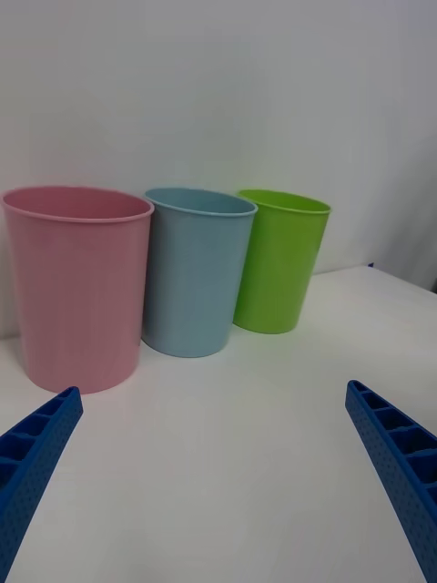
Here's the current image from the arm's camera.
camera proximity pixel x=238, y=553 vs pixel x=183, y=460 = pixel x=238, y=553
pixel x=35, y=549 z distance from camera (centimetres) = 27.5
pixel x=315, y=345 camera depth (centimetres) = 62.4
